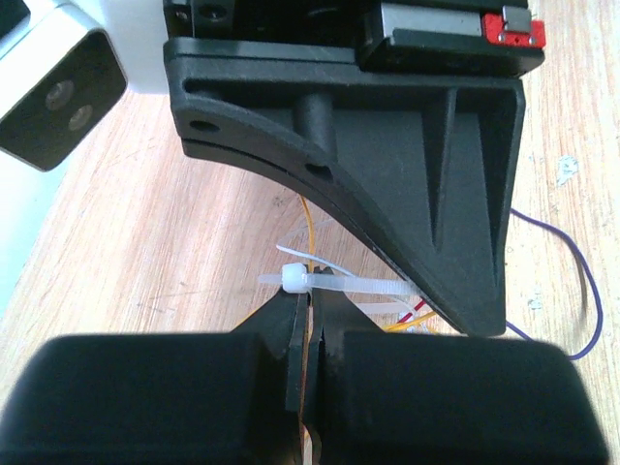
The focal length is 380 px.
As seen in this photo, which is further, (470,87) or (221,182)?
(221,182)

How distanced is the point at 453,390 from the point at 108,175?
0.47 metres

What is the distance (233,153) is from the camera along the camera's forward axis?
0.389 ft

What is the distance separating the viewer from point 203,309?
285 mm

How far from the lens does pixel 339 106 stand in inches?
4.28

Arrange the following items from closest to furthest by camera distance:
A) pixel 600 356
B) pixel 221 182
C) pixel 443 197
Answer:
1. pixel 443 197
2. pixel 600 356
3. pixel 221 182

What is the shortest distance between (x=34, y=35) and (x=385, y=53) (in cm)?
8.5

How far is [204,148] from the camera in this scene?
120 mm

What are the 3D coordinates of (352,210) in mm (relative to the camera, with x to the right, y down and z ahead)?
(13, -7, 114)

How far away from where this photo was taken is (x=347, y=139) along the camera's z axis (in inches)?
4.39

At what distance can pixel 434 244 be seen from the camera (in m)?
0.12

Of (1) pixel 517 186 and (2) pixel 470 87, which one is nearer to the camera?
(2) pixel 470 87

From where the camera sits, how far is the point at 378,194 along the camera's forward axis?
114 millimetres

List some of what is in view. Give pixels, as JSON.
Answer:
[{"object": "zip tie", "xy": [358, 287]}]

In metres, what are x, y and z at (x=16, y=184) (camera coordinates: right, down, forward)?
(-0.375, -0.063, 0.479)

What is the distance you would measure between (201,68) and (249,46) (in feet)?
0.04

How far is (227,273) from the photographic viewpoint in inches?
11.31

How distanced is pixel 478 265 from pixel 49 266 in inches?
17.67
